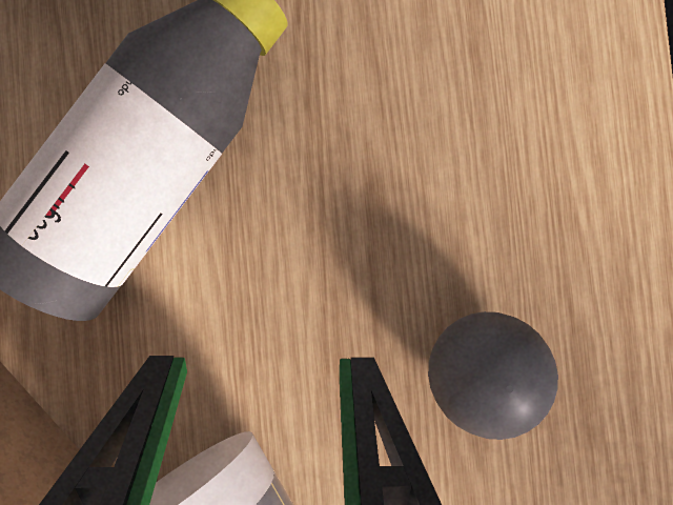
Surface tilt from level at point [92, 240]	40 degrees
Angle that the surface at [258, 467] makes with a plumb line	8 degrees
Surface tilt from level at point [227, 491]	50 degrees
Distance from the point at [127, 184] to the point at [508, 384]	13.4cm
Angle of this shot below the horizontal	87 degrees
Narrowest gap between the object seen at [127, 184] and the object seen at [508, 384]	10.2cm
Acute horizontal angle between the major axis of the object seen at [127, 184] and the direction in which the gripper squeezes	53 degrees
